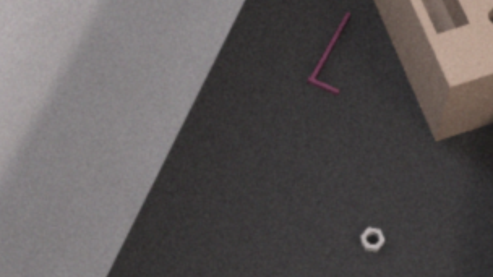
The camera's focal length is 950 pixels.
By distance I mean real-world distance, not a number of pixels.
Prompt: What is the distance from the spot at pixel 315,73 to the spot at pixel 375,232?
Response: Approx. 11.8 cm.

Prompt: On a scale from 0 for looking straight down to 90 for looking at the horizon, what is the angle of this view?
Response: Approx. 24 degrees.

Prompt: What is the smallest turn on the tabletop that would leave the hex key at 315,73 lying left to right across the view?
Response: Approx. 62 degrees.

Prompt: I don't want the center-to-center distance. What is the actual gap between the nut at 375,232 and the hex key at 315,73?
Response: Approx. 9.5 cm.

